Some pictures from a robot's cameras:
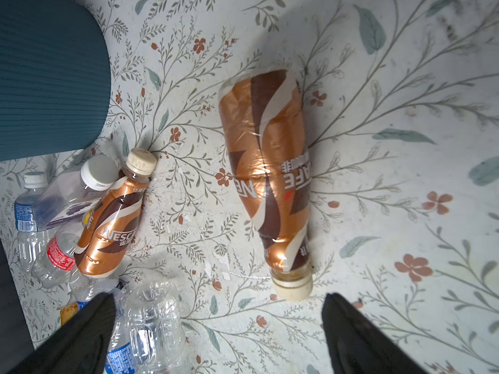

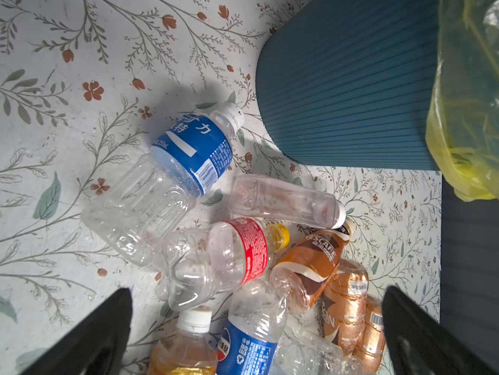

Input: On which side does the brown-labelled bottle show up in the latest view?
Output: right
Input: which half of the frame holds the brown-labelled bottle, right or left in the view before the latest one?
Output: left
